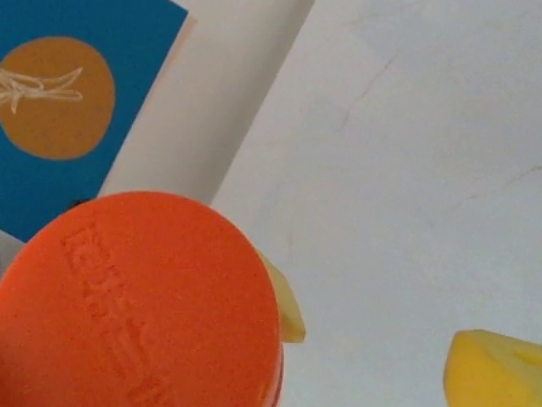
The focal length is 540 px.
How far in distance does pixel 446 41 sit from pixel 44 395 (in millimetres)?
498

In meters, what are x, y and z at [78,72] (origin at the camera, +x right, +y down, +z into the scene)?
(-0.253, -0.171, 0.666)

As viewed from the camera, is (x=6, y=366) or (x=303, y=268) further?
(x=303, y=268)

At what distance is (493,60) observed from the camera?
17.86 inches

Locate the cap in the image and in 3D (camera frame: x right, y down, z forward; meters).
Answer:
[135, 339], at (-0.022, 0.022, 0.086)

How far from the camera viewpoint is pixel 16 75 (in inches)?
24.88

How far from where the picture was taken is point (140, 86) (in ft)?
2.33

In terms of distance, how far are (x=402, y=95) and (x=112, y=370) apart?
480mm

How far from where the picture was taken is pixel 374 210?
1.629 ft

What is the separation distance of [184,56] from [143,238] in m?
0.68

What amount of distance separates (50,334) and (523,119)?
40.6 centimetres

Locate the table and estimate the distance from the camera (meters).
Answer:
(481,108), 0.446 meters

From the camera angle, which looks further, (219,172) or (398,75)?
(219,172)

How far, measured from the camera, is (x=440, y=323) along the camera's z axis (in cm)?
40.7

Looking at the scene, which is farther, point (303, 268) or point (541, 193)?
point (303, 268)

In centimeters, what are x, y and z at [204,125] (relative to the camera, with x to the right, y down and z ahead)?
(-9.8, -11.4, 77.1)

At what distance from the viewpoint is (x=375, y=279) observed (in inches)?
18.38

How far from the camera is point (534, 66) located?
42.2 cm

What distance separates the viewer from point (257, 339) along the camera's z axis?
0.288 feet
